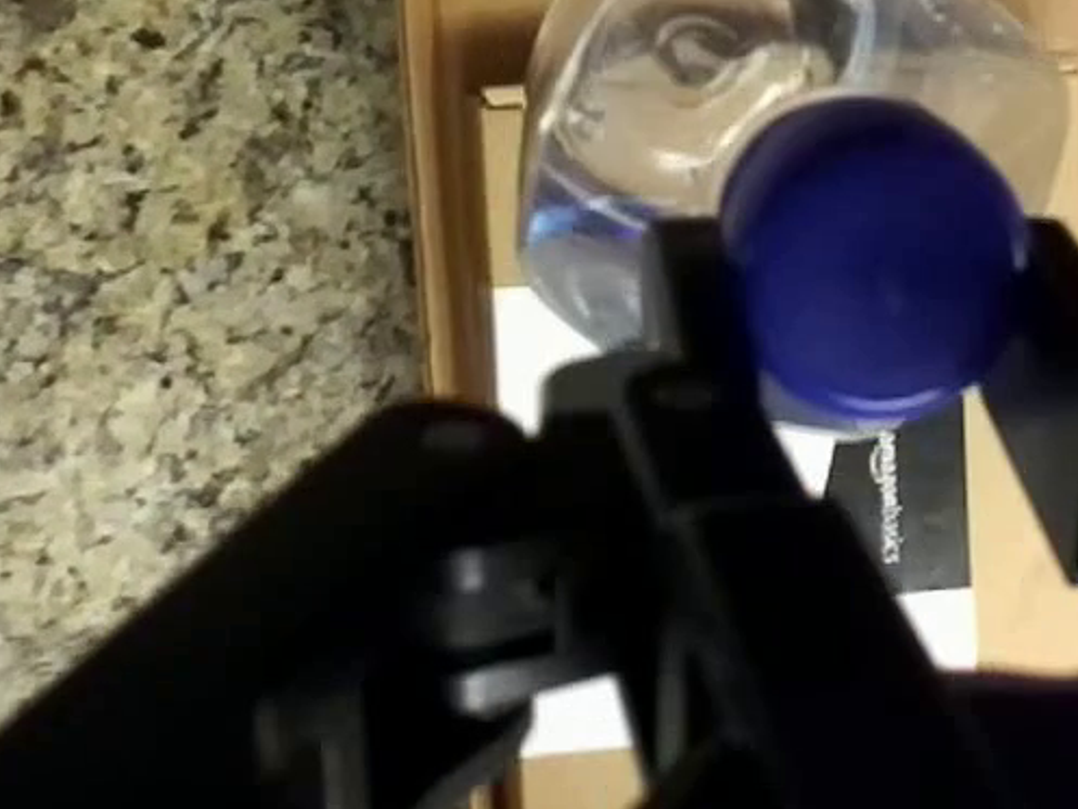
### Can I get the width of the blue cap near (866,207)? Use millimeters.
I'd say 29 mm.

